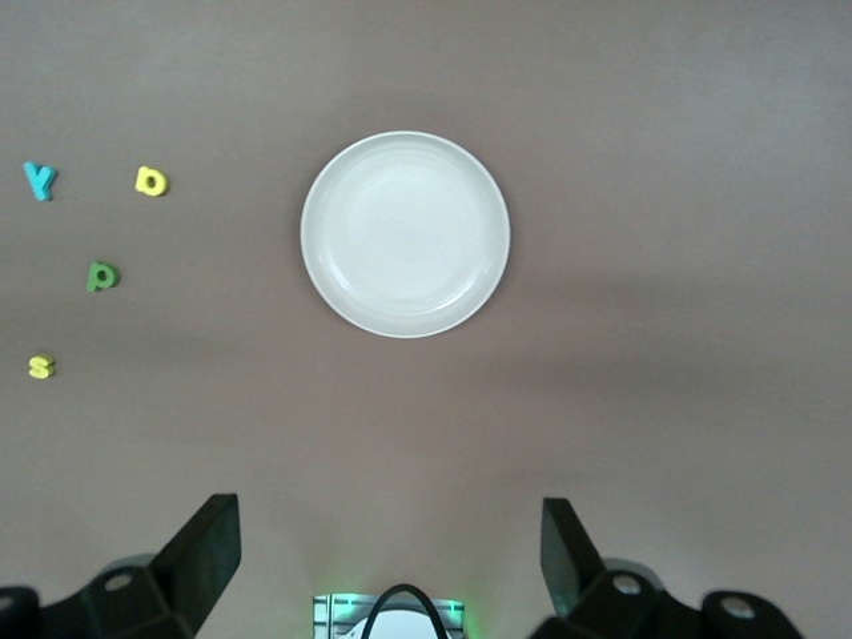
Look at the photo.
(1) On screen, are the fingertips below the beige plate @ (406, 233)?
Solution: Yes.
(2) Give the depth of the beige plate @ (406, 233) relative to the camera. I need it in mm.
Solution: Looks like 511 millimeters.
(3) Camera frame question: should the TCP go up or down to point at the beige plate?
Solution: In the picture, up.
